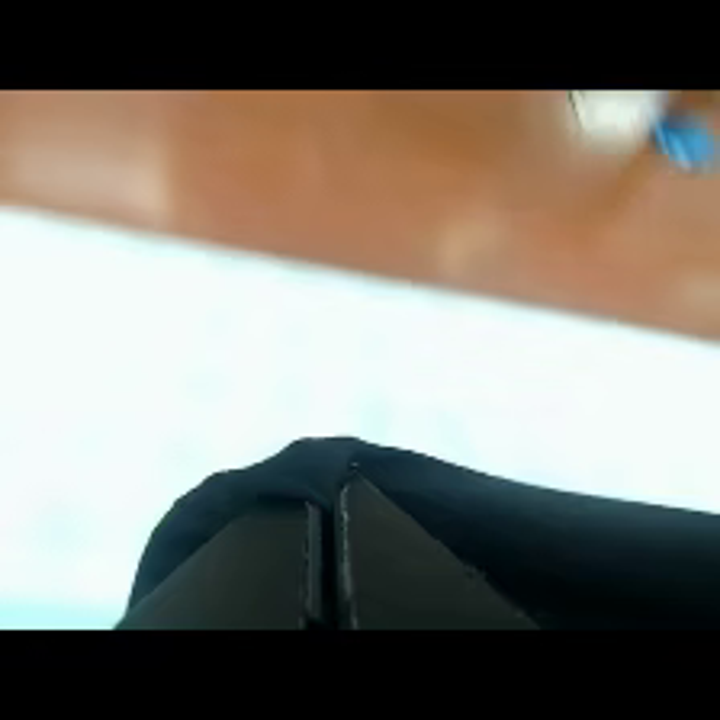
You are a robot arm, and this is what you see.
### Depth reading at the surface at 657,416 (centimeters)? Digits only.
73.9

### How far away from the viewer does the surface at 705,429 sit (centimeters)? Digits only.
74.4

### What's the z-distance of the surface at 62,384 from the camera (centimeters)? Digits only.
61.2

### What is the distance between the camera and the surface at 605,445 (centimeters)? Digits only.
70.8

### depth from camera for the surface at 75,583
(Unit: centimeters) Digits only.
53.3

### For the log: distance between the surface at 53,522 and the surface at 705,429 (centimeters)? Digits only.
59.3

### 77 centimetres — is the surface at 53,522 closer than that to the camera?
yes

